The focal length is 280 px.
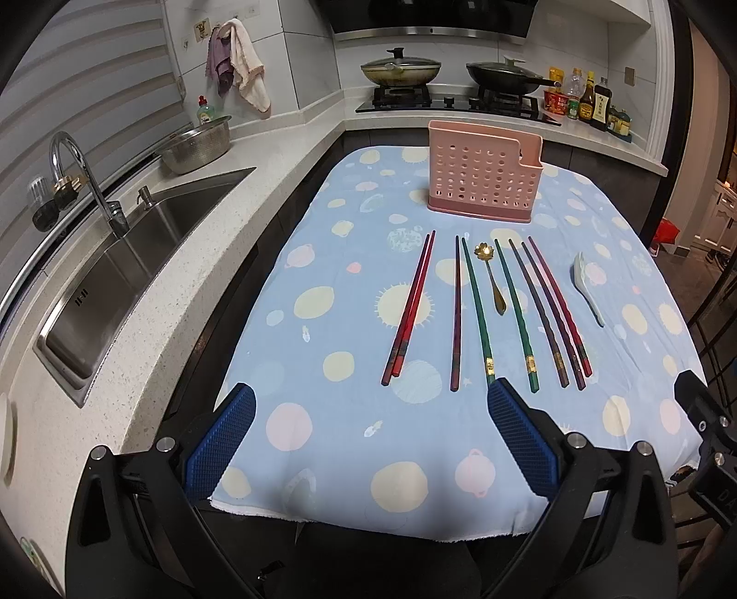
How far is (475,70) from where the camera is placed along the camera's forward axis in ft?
2.545

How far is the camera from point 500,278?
1.119 ft

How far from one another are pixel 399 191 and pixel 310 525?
0.526m

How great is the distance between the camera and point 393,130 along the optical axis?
0.796m

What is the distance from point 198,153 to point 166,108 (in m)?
0.353

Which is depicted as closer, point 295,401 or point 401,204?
point 295,401

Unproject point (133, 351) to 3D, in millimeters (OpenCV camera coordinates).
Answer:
(-270, 60, 237)

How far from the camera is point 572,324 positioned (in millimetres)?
276

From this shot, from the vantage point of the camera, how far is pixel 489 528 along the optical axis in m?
0.160

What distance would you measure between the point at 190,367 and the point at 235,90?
3.086ft

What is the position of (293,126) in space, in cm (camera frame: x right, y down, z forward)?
(-25.5, -58.6, 80.8)

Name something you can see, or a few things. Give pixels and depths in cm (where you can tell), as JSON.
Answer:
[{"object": "steel sink", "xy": [115, 281]}, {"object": "gold flower-bowled spoon", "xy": [493, 277], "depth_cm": 34.4}, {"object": "white ceramic spoon", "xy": [581, 280], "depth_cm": 31.4}, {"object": "pink perforated utensil holder", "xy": [482, 173], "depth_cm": 37.8}, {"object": "metal colander", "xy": [198, 145], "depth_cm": 62.9}, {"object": "blue patterned tablecloth", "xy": [323, 369], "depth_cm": 28.3}]

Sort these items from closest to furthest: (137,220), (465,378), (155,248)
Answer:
(465,378)
(137,220)
(155,248)

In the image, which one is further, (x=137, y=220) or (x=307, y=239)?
(x=137, y=220)

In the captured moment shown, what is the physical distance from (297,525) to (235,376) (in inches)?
6.88

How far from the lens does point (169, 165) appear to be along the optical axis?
647 mm

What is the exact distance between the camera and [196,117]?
0.771 meters

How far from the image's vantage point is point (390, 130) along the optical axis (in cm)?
79.7
